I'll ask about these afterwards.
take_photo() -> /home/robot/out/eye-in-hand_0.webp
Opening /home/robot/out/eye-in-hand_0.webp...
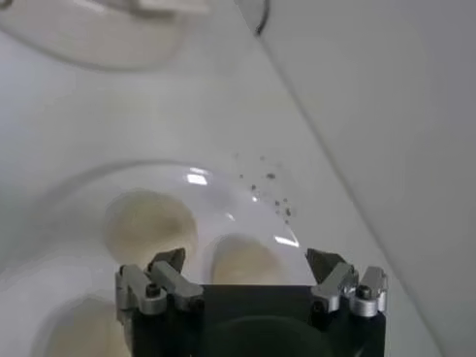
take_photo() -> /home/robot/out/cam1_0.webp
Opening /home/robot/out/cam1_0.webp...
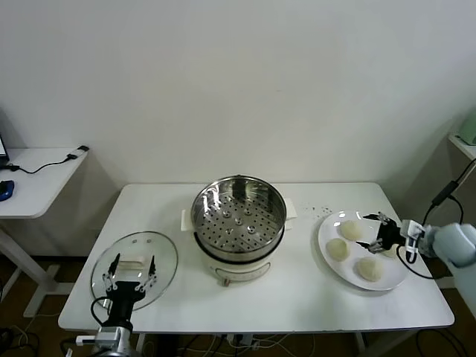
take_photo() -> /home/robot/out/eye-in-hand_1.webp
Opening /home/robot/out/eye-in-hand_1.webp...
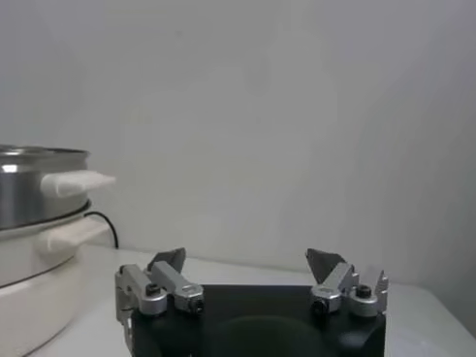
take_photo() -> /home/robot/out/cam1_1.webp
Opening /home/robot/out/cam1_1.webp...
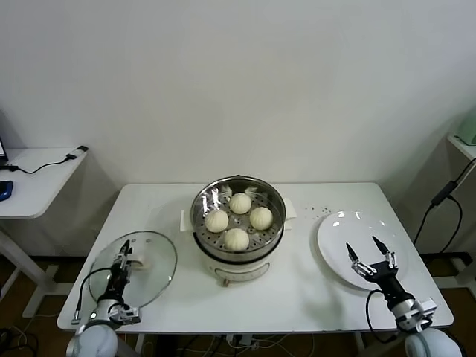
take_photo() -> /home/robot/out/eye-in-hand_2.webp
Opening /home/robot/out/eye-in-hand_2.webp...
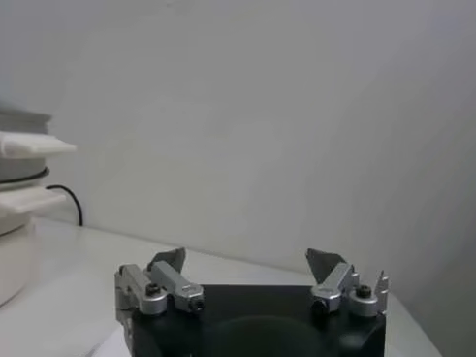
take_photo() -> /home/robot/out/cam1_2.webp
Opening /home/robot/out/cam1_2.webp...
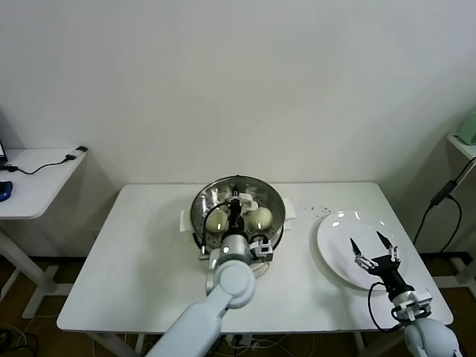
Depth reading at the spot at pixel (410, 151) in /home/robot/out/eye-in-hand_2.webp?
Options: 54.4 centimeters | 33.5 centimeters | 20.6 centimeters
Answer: 54.4 centimeters
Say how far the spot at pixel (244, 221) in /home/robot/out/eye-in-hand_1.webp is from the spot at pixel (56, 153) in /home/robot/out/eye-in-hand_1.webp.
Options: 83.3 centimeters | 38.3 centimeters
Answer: 38.3 centimeters
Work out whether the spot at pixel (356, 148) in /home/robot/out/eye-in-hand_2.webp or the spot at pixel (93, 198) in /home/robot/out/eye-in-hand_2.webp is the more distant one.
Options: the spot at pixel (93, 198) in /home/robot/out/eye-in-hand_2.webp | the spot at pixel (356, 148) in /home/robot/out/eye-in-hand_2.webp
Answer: the spot at pixel (93, 198) in /home/robot/out/eye-in-hand_2.webp
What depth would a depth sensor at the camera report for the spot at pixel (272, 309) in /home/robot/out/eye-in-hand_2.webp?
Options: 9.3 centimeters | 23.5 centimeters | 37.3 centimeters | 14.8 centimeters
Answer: 14.8 centimeters
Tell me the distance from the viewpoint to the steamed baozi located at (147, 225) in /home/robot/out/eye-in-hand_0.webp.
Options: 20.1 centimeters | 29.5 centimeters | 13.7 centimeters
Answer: 29.5 centimeters
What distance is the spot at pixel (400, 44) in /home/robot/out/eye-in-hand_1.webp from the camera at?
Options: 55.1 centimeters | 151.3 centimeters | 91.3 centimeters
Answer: 55.1 centimeters
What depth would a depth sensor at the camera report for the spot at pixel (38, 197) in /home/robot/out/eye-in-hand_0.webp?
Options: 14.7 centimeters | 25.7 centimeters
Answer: 25.7 centimeters
